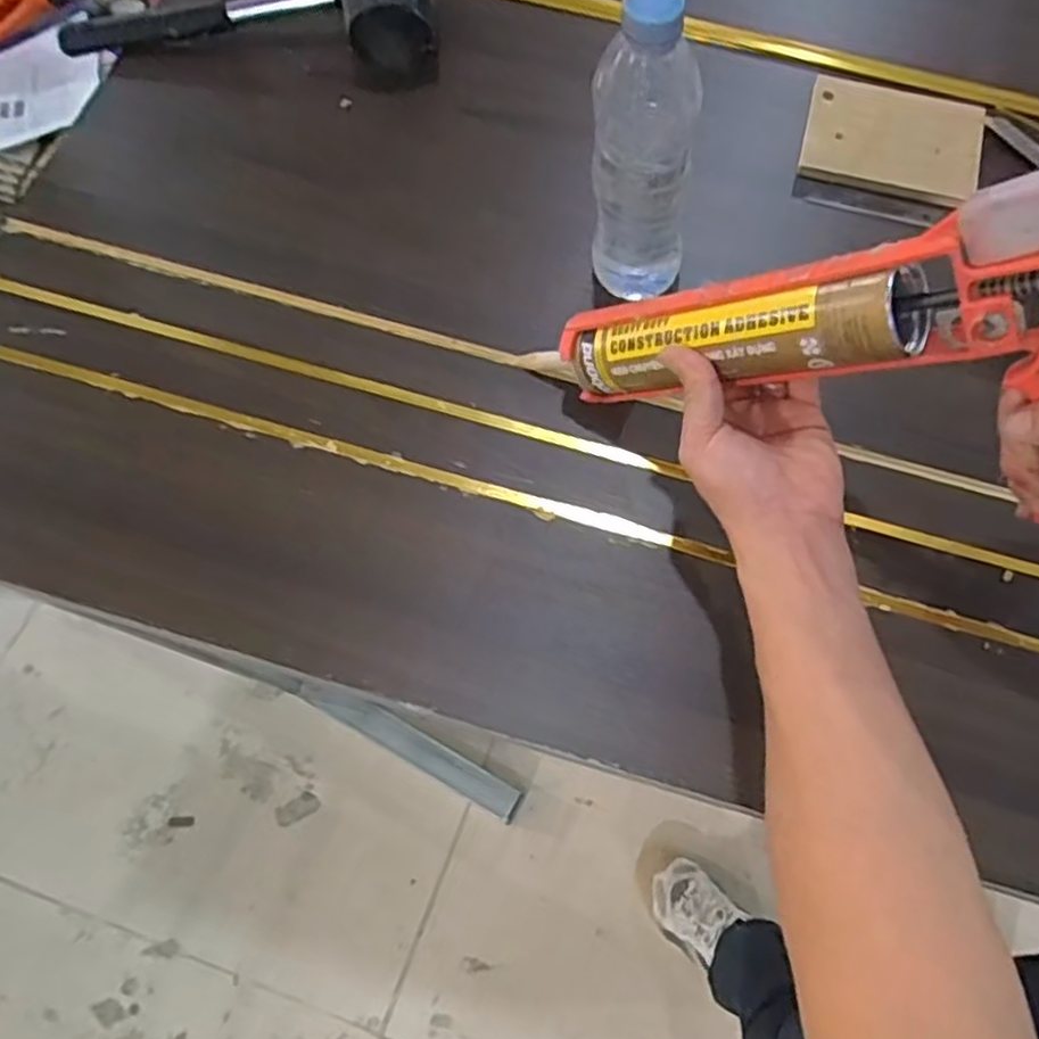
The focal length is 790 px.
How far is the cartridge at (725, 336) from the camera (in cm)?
47.3
